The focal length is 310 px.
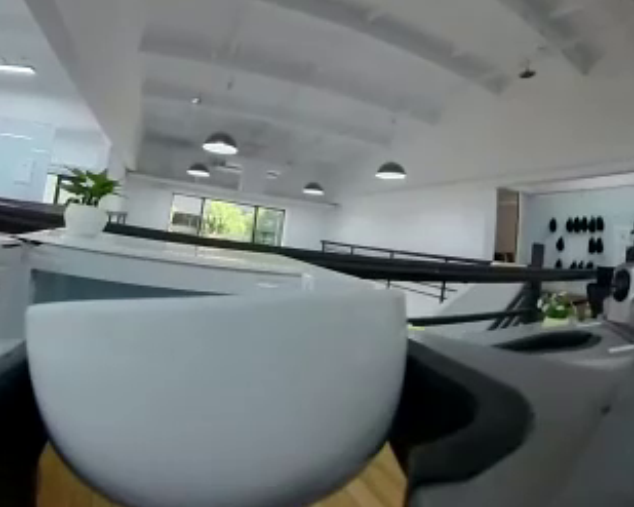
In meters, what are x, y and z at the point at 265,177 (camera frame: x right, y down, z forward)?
(-0.961, -1.476, 5.911)

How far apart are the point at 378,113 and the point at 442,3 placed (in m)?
2.44

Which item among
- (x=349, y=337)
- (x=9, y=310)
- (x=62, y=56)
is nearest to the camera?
(x=349, y=337)

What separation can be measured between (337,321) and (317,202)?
6409 mm

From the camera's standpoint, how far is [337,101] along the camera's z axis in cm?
482.2

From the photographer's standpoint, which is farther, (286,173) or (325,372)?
(286,173)

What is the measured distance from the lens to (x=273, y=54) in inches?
147.47

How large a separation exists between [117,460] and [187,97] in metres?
5.35

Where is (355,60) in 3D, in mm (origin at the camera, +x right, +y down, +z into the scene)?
(691, -2647, 3963)

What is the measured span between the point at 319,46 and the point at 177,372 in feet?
14.77

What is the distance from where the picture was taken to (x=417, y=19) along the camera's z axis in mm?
3185

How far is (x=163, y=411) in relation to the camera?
0.215 feet

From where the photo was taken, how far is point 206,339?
0.217 ft

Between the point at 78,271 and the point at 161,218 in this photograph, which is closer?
the point at 78,271

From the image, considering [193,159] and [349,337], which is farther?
[193,159]

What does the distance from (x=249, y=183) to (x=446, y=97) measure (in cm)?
385.9

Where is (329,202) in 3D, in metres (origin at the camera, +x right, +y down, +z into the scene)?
(0.273, -1.038, 6.458)

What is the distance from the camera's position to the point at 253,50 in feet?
11.81

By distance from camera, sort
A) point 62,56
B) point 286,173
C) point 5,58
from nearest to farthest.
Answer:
point 62,56
point 5,58
point 286,173

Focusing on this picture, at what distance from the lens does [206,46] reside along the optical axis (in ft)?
11.21

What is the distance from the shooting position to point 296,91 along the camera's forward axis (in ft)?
14.69

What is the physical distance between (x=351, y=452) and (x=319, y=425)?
0.02 m

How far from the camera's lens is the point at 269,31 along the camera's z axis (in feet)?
10.75
